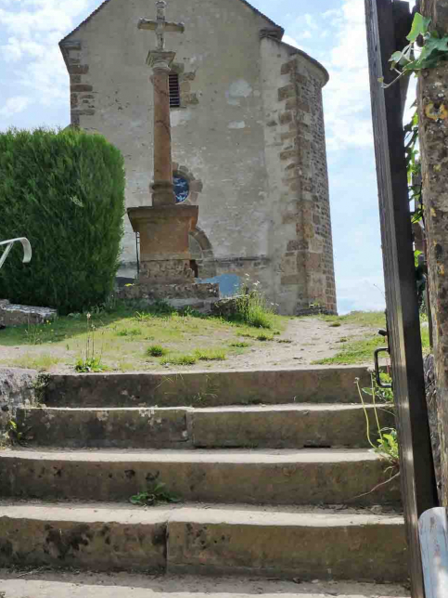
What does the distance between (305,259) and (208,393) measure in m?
10.3

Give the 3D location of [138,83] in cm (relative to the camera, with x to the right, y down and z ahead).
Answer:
(-193, -487, 1525)

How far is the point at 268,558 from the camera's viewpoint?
3138mm

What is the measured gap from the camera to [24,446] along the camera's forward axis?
4162 millimetres

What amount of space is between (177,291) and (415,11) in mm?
7958

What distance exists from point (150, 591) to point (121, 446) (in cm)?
124

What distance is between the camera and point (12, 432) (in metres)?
4.14

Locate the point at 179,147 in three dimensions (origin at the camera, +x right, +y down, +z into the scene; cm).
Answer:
(-100, -340, 1520)

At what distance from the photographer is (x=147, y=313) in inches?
351

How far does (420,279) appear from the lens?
185 centimetres

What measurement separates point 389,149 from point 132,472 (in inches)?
98.5

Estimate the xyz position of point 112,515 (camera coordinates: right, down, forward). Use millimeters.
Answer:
(-549, 1066, 3345)

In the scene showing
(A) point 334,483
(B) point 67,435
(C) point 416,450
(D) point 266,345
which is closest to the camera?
(C) point 416,450

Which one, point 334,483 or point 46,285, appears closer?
point 334,483

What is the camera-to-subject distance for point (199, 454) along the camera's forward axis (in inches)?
152

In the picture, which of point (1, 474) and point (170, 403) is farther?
point (170, 403)

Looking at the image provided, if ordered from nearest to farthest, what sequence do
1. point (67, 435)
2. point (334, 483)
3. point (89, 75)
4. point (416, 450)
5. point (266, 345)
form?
point (416, 450) → point (334, 483) → point (67, 435) → point (266, 345) → point (89, 75)

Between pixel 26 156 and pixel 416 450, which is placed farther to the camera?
pixel 26 156

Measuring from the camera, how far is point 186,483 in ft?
11.9

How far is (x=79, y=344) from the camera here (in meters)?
6.54

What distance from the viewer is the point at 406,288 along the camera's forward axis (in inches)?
68.0

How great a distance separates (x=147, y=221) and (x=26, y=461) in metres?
6.66

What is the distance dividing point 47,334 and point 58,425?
327 cm
